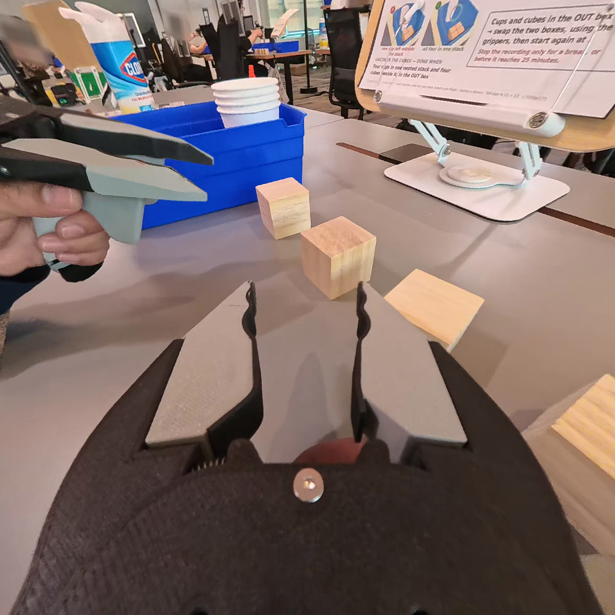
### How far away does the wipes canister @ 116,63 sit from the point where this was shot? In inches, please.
22

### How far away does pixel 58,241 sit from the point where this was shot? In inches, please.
8

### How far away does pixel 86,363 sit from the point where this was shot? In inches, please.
9

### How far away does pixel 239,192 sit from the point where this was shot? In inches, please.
15

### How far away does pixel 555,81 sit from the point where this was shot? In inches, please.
9

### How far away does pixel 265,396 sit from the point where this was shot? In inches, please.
7

